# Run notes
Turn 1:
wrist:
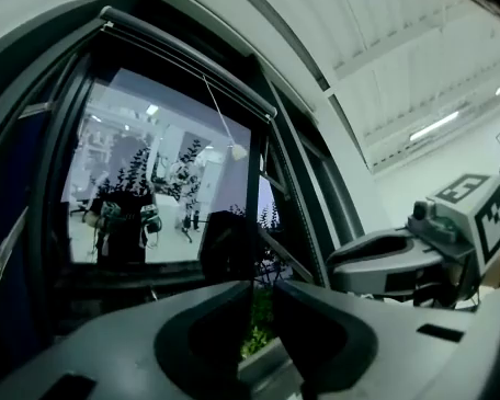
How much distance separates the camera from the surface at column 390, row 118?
About 1.9 m.
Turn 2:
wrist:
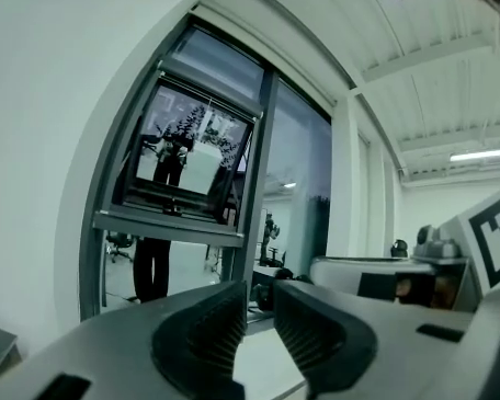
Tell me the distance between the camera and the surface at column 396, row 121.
About 1.7 m.
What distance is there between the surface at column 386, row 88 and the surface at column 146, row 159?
About 2.3 m.
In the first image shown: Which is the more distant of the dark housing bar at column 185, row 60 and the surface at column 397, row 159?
The surface at column 397, row 159.
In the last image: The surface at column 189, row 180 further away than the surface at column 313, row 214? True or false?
False.
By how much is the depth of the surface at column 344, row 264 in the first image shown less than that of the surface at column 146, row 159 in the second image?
0.6 m.
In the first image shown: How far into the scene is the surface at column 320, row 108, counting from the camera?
About 1.4 m.
